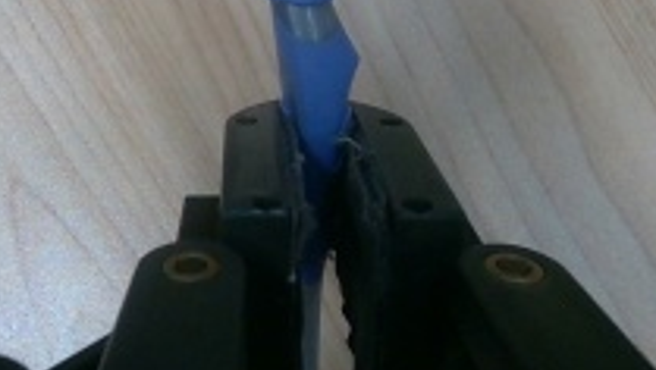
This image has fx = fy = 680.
A string stretched from the surface at x=525, y=79 to the surface at x=211, y=4 would measure 71mm.
From where the picture was taken, the surface at x=54, y=136 is about 138mm away.
Relative to the camera, the surface at x=544, y=45 sits at a depth of 156mm.
The segment joining the surface at x=582, y=258 and the surface at x=651, y=48 has a length of 50mm.
The surface at x=651, y=48 lies at roughly 160mm from the camera.
